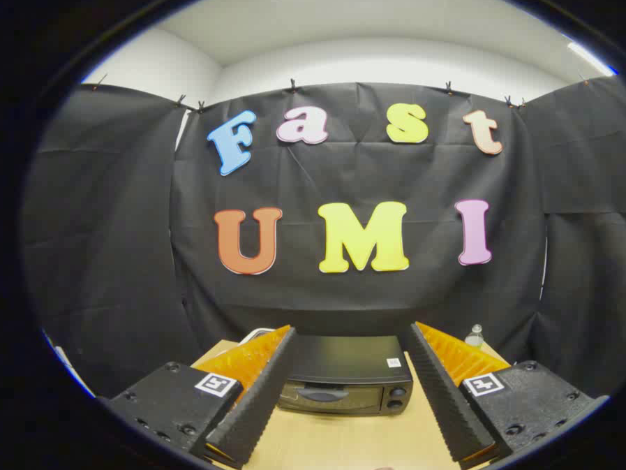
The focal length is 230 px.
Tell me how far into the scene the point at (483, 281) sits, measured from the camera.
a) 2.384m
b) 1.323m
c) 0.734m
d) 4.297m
c)
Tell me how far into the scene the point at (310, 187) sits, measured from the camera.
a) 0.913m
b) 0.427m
a)
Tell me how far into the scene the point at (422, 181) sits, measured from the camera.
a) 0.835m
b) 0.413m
a)
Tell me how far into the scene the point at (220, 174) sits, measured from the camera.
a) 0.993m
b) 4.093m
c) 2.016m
a)
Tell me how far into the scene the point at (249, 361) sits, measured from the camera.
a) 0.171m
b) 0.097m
b)
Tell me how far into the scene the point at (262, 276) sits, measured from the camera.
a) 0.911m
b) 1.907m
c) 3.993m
a)
